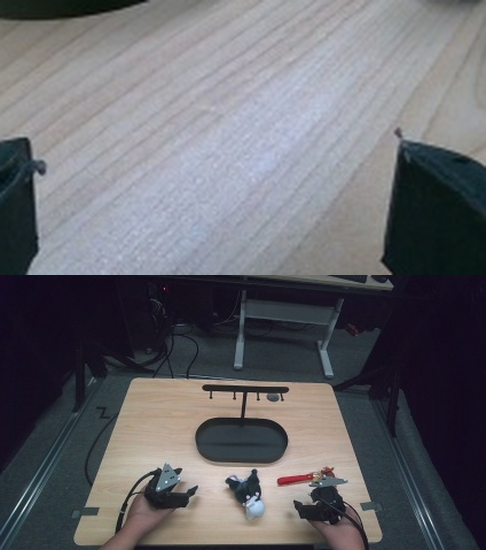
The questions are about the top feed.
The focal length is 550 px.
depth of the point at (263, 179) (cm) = 14.2
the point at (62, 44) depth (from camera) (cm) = 16.7
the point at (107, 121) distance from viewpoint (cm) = 15.1
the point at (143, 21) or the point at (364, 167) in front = point at (364, 167)
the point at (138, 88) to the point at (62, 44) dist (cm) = 3.2
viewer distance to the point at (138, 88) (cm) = 15.8
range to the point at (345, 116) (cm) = 15.5
